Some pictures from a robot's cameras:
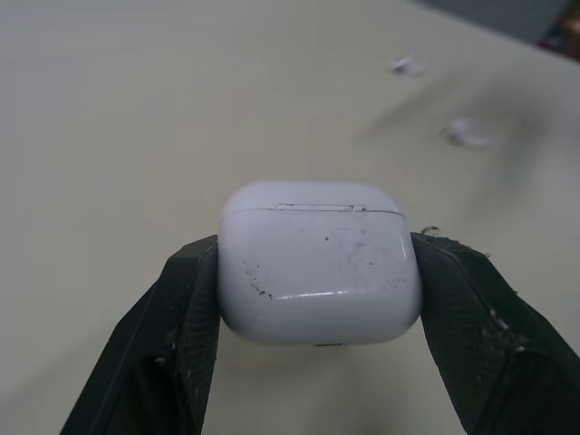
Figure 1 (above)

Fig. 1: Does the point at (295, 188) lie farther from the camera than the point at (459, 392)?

Yes

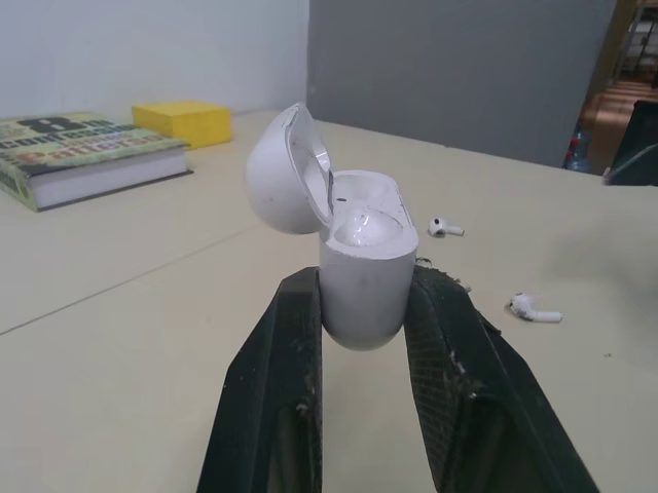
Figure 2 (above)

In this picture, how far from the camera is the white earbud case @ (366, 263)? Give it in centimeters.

7.7 centimeters

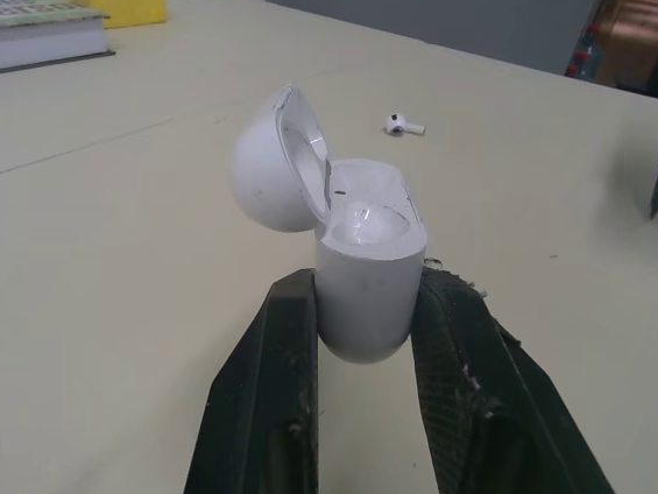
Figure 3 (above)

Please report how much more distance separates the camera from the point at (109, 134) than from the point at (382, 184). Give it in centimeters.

21.9 centimeters

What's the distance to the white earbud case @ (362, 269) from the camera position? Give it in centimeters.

7.7 centimeters

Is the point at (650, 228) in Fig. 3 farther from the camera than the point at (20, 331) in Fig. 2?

Yes

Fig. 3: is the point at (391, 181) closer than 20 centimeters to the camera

Yes

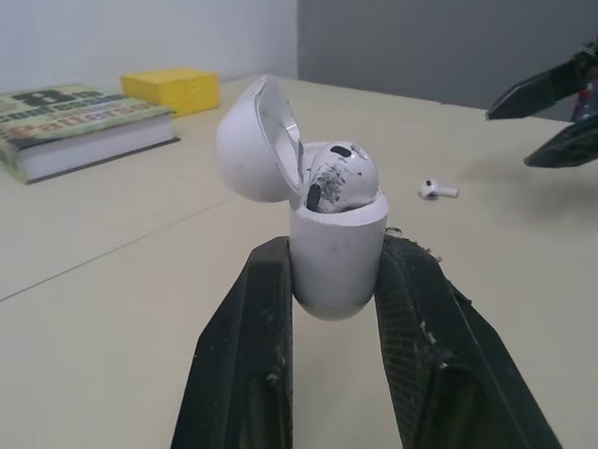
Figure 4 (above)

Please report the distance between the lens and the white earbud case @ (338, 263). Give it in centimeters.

7.8 centimeters

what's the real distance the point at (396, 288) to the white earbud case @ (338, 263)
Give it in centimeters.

1.2 centimeters

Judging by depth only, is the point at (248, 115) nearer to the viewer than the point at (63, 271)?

Yes

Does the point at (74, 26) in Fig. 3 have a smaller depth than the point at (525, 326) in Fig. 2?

No

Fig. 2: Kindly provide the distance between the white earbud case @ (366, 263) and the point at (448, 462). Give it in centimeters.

3.6 centimeters

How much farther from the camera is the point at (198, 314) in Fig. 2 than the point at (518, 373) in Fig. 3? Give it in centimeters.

18.0 centimeters

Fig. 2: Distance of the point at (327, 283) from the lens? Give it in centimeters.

8.5 centimeters

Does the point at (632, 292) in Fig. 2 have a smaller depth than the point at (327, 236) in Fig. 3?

No

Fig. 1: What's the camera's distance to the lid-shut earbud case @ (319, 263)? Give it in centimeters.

8.3 centimeters

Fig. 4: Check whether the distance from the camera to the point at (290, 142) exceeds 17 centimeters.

No

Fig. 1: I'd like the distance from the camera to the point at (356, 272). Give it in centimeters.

8.2 centimeters

